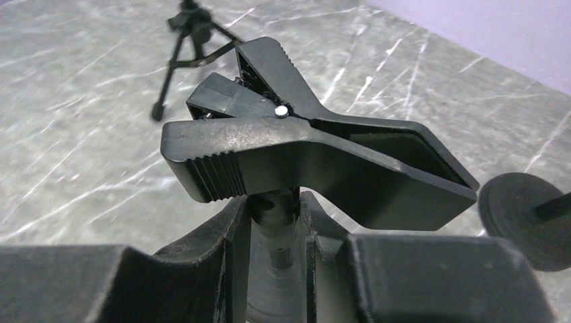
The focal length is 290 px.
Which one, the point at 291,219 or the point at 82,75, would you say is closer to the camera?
the point at 291,219

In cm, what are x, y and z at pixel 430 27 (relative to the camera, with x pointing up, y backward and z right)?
(21.8, -47.8, 23.1)

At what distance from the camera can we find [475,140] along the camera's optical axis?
37.5 cm

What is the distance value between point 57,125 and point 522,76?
642 mm

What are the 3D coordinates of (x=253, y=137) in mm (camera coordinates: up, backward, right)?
(6, -82, -10)

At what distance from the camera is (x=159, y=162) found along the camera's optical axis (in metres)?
0.32

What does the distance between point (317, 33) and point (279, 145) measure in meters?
0.42

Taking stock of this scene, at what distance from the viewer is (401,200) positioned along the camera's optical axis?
96 mm

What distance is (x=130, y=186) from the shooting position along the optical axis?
0.30 meters

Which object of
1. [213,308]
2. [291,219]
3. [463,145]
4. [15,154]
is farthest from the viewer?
[463,145]

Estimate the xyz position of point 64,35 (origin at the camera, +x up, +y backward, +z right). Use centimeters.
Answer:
(17.4, -40.3, -31.5)

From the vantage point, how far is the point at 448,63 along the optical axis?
1.456 feet

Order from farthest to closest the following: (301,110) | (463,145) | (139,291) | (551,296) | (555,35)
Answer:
(555,35), (463,145), (551,296), (301,110), (139,291)

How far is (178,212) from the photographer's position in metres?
0.30

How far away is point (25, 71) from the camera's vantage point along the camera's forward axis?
367mm

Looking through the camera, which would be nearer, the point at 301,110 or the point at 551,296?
the point at 301,110

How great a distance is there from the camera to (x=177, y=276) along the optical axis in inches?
1.82

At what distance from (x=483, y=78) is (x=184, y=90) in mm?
431

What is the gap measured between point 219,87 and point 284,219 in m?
0.07

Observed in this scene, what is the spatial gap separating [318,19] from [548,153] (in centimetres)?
37.3

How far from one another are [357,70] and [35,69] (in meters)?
0.43

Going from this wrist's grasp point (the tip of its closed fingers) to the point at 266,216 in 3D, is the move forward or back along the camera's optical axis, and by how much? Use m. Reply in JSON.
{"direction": "back", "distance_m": 0.022}

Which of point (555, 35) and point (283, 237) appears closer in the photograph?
point (283, 237)

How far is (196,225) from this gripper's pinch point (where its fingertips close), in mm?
174

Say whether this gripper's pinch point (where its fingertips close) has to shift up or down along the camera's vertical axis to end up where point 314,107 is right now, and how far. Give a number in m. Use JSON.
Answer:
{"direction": "up", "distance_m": 0.035}

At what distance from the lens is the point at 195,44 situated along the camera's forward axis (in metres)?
0.35

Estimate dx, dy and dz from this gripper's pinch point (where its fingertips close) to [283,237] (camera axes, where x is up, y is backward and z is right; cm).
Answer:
(-2.1, 0.0, 0.2)
